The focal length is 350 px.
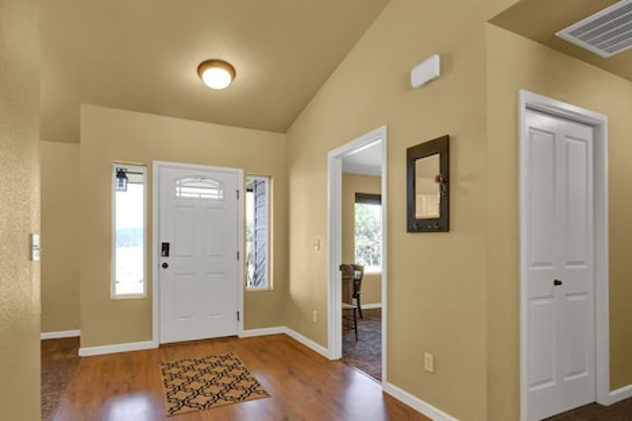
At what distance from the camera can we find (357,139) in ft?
11.0

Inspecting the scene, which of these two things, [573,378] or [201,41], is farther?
[201,41]

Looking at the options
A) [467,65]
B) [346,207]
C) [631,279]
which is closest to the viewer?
[467,65]

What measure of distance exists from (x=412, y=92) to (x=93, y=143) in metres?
3.32

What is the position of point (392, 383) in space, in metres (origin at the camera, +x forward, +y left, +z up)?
(2.81, -0.61, -1.41)

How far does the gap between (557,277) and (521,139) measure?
3.35 feet

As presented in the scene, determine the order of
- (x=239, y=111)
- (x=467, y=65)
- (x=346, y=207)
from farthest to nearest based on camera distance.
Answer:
(x=346, y=207) → (x=239, y=111) → (x=467, y=65)

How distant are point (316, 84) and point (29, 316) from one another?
133 inches

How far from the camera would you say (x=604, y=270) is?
2.75 m

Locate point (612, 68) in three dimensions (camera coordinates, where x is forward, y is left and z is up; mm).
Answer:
(2813, -2184, 1044)

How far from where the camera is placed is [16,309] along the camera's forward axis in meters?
1.34

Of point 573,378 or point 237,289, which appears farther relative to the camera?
point 237,289

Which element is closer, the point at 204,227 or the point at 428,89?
the point at 428,89

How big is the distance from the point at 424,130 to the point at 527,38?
2.65 feet

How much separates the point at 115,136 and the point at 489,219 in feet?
12.5

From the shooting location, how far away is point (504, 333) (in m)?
2.20

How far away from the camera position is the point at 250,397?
269cm

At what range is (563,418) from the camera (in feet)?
8.08

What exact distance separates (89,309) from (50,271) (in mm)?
1195

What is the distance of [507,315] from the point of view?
2224mm

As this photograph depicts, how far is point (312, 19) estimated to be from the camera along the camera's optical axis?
3.19m

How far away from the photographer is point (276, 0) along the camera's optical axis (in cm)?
297

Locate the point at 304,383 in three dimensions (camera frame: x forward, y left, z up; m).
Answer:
(3.00, 0.11, -1.52)
